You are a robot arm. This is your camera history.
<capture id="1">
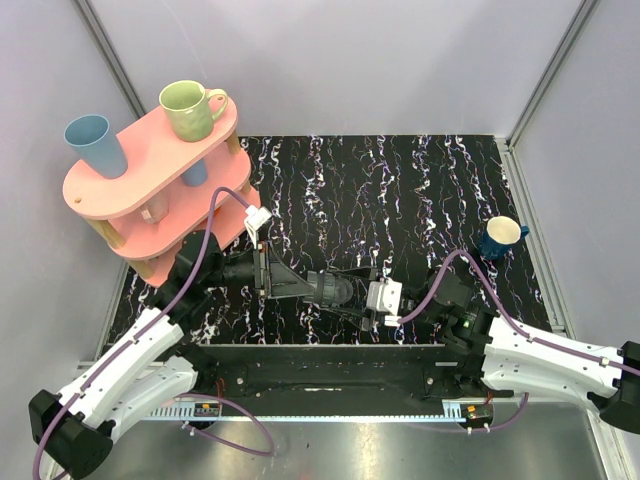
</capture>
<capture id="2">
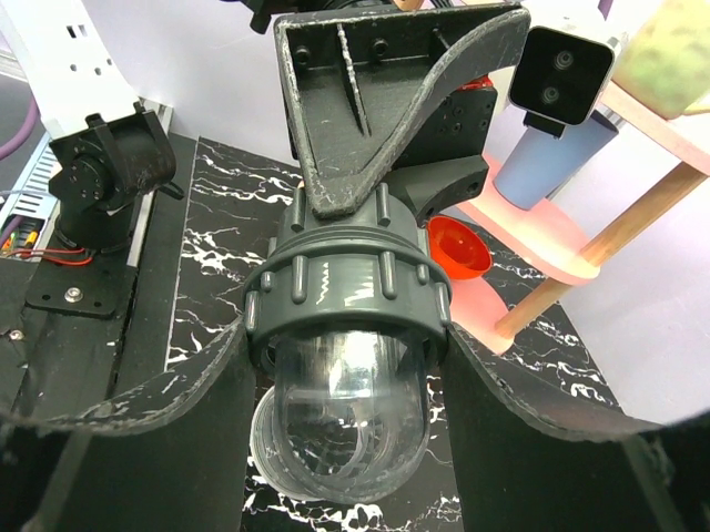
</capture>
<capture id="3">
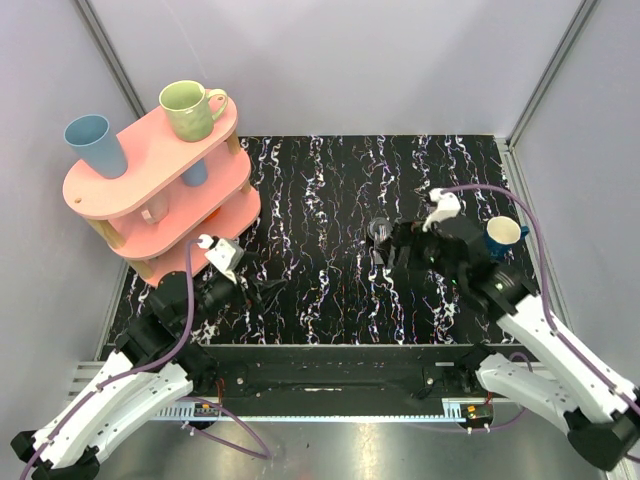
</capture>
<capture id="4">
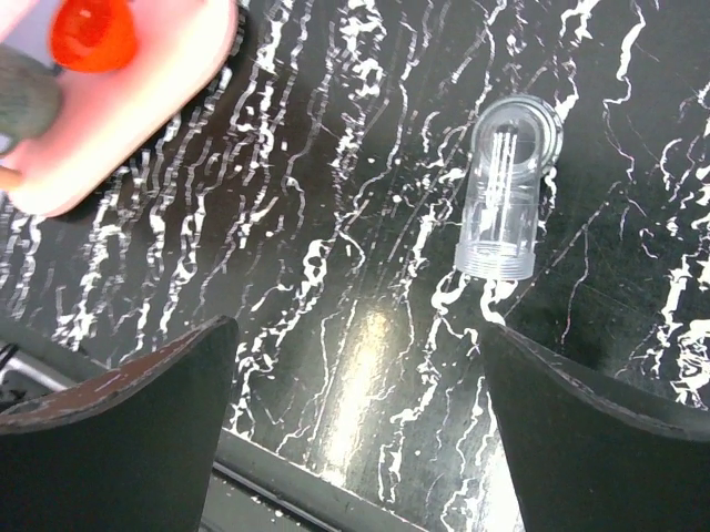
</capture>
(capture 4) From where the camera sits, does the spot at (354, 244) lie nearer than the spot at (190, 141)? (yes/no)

yes

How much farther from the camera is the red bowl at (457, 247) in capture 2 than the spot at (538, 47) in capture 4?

0.30 meters

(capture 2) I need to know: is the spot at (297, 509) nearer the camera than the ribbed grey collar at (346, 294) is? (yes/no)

no

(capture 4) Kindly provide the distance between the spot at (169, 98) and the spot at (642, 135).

0.48 meters

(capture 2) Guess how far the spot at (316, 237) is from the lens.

0.12 meters

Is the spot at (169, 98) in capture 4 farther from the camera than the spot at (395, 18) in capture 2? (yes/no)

yes

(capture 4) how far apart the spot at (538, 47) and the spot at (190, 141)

0.38 meters

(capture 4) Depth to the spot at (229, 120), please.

0.49 meters

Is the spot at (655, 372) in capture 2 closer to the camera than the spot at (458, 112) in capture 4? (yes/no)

no

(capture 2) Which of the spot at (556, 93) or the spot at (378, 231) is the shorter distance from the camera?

the spot at (378, 231)

